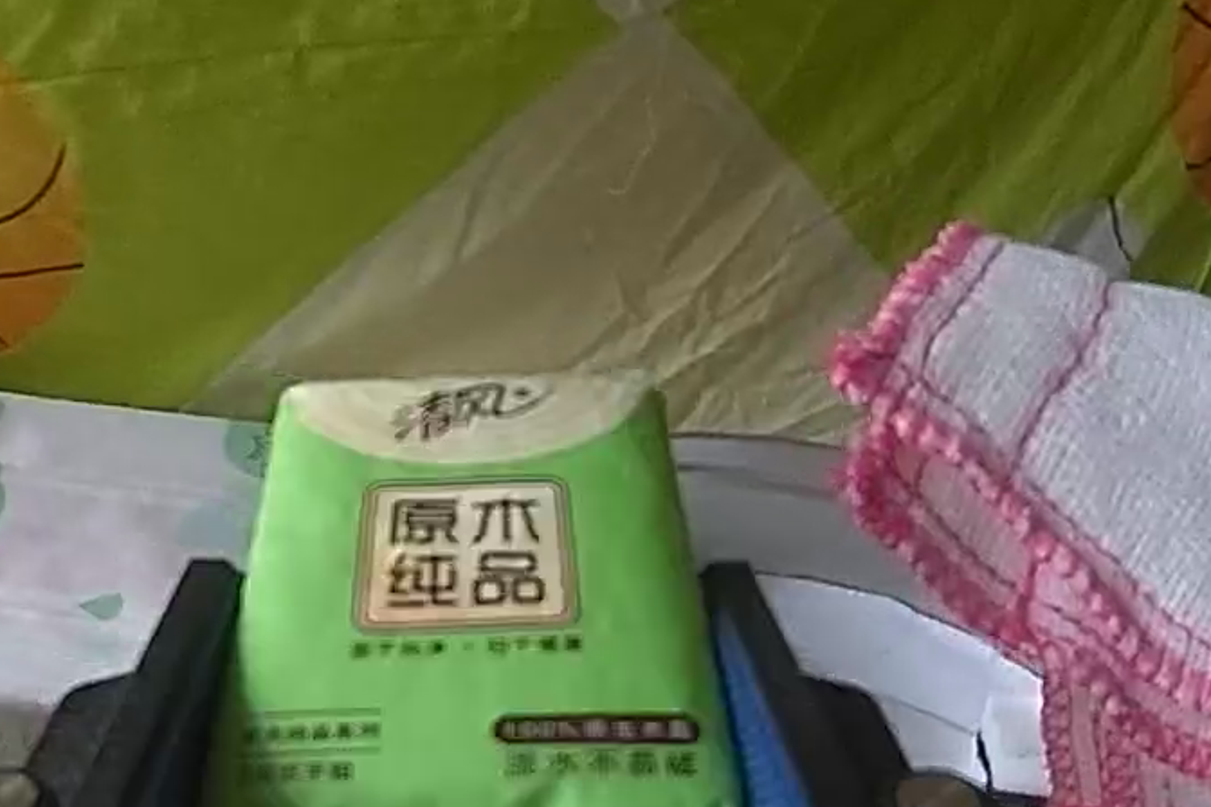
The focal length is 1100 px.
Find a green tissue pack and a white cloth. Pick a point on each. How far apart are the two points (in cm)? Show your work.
Green tissue pack: at (471, 734), depth ≈ 9.8 cm
White cloth: at (1082, 449), depth ≈ 14.9 cm
Difference across the image ≈ 9.6 cm
Depth difference = 14.9 − 9.8 = 5.1 cm
Distance = √(difference across the image² + depth difference²) = √(9.6² + 5.1²) = 10.9 cm
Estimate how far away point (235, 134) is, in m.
0.351
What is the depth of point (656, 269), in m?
0.408
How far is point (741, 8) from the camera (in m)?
0.353
